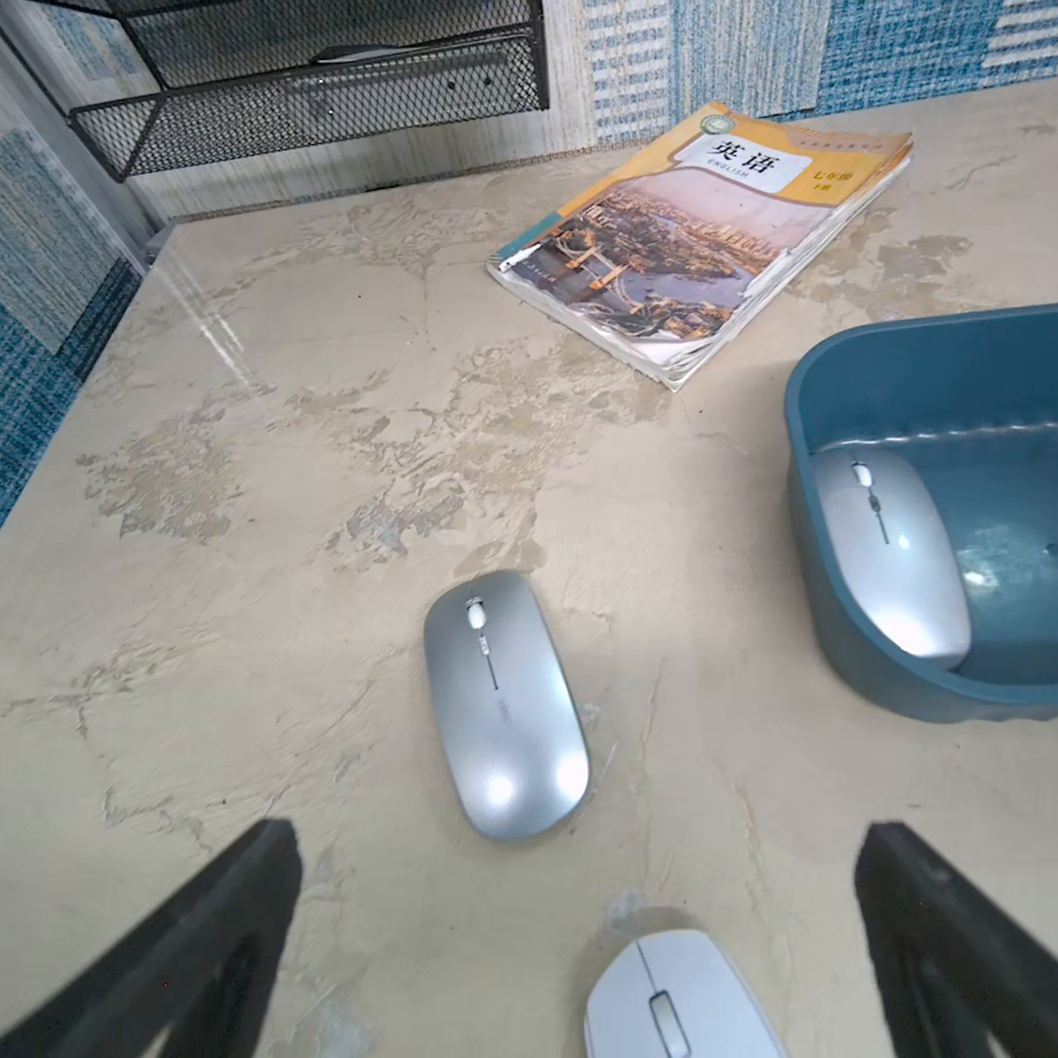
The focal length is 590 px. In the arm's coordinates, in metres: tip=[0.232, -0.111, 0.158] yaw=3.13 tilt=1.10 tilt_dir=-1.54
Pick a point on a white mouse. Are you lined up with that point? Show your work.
White mouse: at (674, 1004)
Going straight down, the gripper lands at: (627, 919)
Offset right in the picture ≈ 0.014 m
Offset up in the picture ≈ -0.022 m
Picture right, in the arm's axes = (cos(yaw), sin(yaw)) = (cos(3.13), sin(3.13)) = (-1.000, 0.012)
Picture up, in the arm's axes = (-sin(yaw), cos(yaw)) = (-0.012, -1.000)
Move = offset right × picture right + offset up × picture up = 0.014 × (-1.000, 0.012) + (-0.022) × (-0.012, -1.000) = (-0.014, 0.022) m
Target = tip + move = (0.232, -0.111) + (-0.014, 0.022) = (0.218, -0.089) m
Distance to move = √((-0.014)² + 0.022²) = 0.026 m
Lined up (within 0.02 m)? 0.026 ≥ 0.02, so no
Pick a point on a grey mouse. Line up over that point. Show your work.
Grey mouse: at (509, 725)
Going straight down, the gripper lands at: (627, 919)
Offset right in the picture ≈ -0.044 m
Offset up in the picture ≈ 0.060 m
Picture right, in the arm's axes = (cos(yaw), sin(yaw)) = (cos(3.13), sin(3.13)) = (-1.000, 0.012)
Picture up, in the arm's axes = (-sin(yaw), cos(yaw)) = (-0.012, -1.000)
Move = offset right × picture right + offset up × picture up = -0.044 × (-1.000, 0.012) + 0.060 × (-0.012, -1.000) = (0.043, -0.061) m
Target = tip + move = (0.232, -0.111) + (0.043, -0.061) = (0.275, -0.172) m
Distance to move = √(0.043² + (-0.061)²) = 0.075 m
Already lined up (within 0.02 m)? 0.075 ≥ 0.02, so no
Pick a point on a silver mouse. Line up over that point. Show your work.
Silver mouse: at (890, 541)
Going straight down, the gripper lands at: (627, 919)
Offset right in the picture ≈ 0.117 m
Offset up in the picture ≈ 0.121 m
Picture right, in the arm's axes = (cos(yaw), sin(yaw)) = (cos(3.13), sin(3.13)) = (-1.000, 0.012)
Picture up, in the arm's axes = (-sin(yaw), cos(yaw)) = (-0.012, -1.000)
Move = offset right × picture right + offset up × picture up = 0.117 × (-1.000, 0.012) + 0.121 × (-0.012, -1.000) = (-0.118, -0.120) m
Target = tip + move = (0.232, -0.111) + (-0.118, -0.120) = (0.114, -0.231) m
Distance to move = √((-0.118)² + (-0.120)²) = 0.168 m
Already lined up (within 0.02 m)? 0.168 ≥ 0.02, so no
